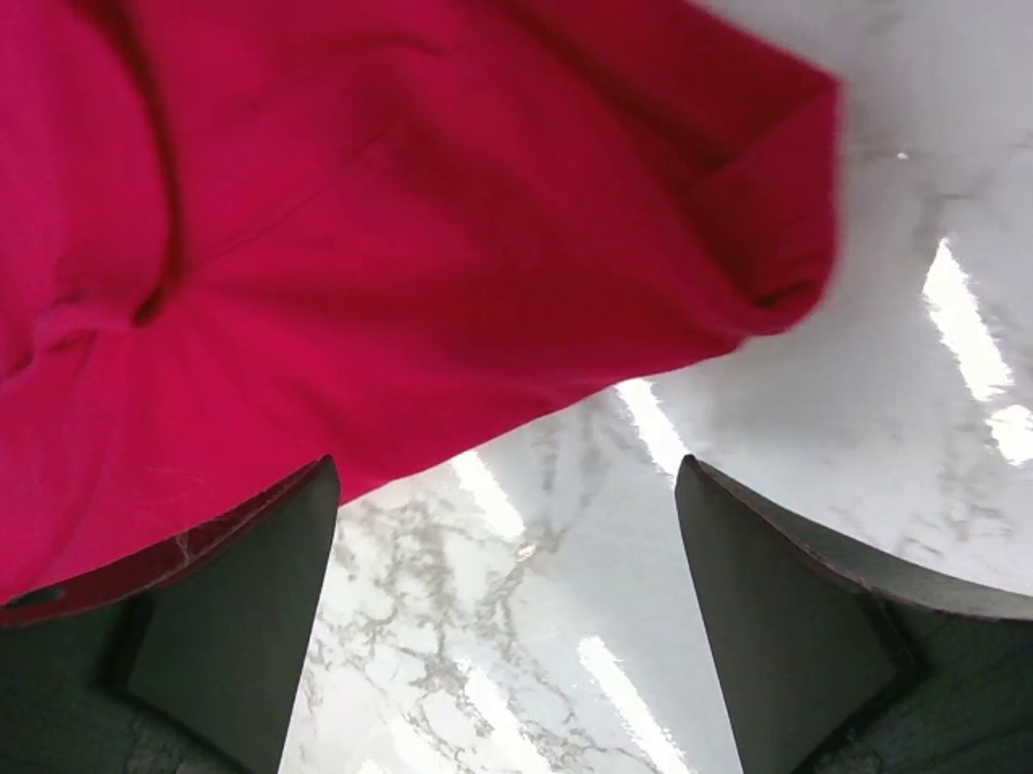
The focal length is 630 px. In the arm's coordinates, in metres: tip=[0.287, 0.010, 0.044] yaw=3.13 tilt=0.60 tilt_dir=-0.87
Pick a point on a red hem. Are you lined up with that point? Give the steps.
Red hem: pixel (485, 436)
Going straight down, the gripper lands at: (557, 414)
Error right in the picture ≈ -0.020 m
Error up in the picture ≈ -0.008 m
Picture right, in the arm's axes = (cos(yaw), sin(yaw)) = (cos(3.13), sin(3.13)) = (-1.000, 0.012)
Picture up, in the arm's axes = (-sin(yaw), cos(yaw)) = (-0.012, -1.000)
Move = error right × picture right + error up × picture up = -0.020 × (-1.000, 0.012) + (-0.008) × (-0.012, -1.000) = (0.020, 0.008) m
Goal = tip + move = (0.287, 0.010) + (0.020, 0.008) = (0.307, 0.018) m
Length of the move = √(0.020² + 0.008²) = 0.022 m
Lined up (within 0.02 m)? 0.022 ≥ 0.02, so no
